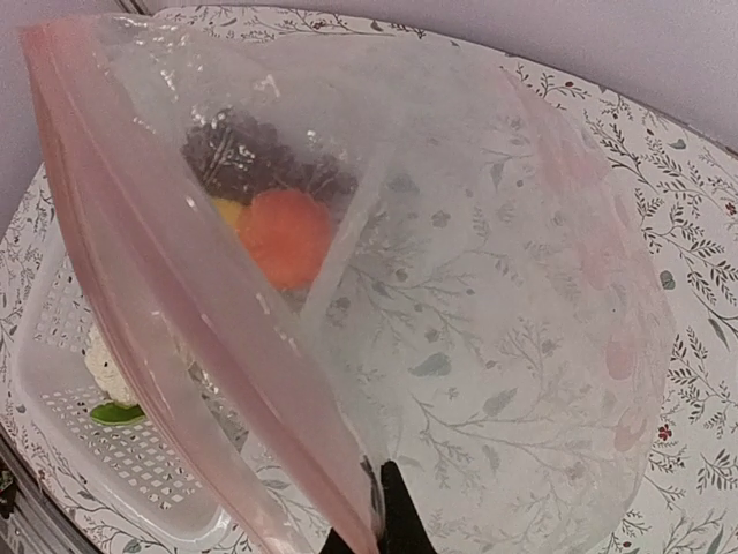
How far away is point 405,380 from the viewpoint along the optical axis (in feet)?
0.989

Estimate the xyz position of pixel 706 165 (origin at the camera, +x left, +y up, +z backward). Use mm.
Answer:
(-368, 120, -310)

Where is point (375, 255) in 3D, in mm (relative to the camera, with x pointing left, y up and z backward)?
(-4, 16, -331)

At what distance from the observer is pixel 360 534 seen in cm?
6.5

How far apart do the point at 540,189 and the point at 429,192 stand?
0.335 ft

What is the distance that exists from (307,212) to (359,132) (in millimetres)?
115

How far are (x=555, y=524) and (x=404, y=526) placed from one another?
0.905 ft

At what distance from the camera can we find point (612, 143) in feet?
1.090

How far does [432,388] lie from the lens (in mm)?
297

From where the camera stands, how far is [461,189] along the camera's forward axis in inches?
13.27

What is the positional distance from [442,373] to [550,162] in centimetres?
21.8

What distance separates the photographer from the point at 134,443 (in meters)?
0.259

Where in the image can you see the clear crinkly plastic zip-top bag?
(484, 289)

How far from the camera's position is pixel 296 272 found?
277 millimetres

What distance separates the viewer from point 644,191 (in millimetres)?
314

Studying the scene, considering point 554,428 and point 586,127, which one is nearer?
point 554,428

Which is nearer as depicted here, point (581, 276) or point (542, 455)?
point (542, 455)

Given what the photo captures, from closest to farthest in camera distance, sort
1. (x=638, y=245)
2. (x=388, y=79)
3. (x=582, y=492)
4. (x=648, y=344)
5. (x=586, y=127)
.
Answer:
(x=582, y=492) → (x=648, y=344) → (x=638, y=245) → (x=586, y=127) → (x=388, y=79)
